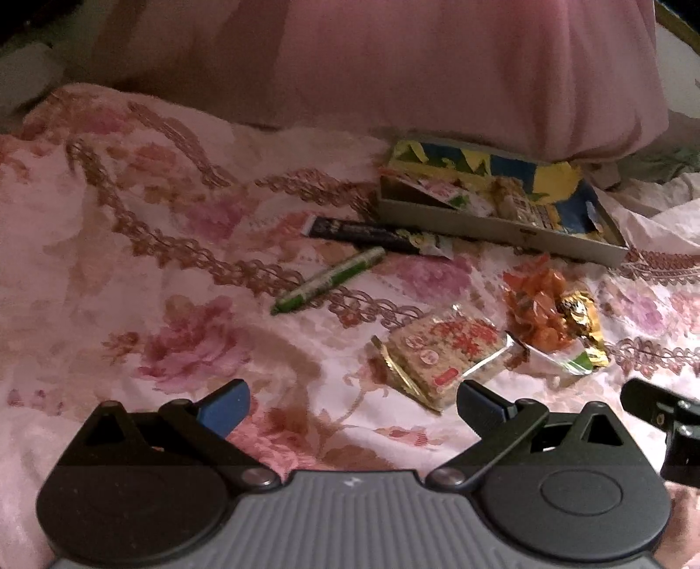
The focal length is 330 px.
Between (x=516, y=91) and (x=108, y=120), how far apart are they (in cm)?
72.8

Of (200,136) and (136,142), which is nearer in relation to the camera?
(136,142)

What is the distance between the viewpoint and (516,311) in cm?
29.6

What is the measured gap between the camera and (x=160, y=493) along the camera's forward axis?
0.047m

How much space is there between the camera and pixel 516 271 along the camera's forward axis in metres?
0.346

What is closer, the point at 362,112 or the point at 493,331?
the point at 493,331

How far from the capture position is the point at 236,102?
652 mm

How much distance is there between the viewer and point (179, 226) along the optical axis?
1.228 ft

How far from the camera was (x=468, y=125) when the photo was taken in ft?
1.873

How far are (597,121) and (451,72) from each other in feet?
1.055

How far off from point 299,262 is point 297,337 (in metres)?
0.107

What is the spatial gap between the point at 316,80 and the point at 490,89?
1.229ft

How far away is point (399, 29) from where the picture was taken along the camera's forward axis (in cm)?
48.8

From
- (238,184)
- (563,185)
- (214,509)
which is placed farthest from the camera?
(563,185)

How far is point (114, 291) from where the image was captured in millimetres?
302

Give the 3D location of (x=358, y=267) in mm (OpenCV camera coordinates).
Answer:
(4, -38, 339)

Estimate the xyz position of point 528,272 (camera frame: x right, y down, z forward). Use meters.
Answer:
(0.207, -0.037, 0.345)

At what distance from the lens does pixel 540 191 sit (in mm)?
469

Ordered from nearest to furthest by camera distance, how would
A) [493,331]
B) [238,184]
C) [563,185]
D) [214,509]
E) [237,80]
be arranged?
[214,509], [493,331], [238,184], [563,185], [237,80]

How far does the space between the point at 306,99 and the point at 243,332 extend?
60.4 centimetres

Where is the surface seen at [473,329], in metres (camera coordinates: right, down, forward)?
(0.103, 0.022, 0.268)

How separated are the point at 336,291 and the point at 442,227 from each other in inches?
6.01

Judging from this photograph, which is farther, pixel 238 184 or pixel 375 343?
pixel 238 184
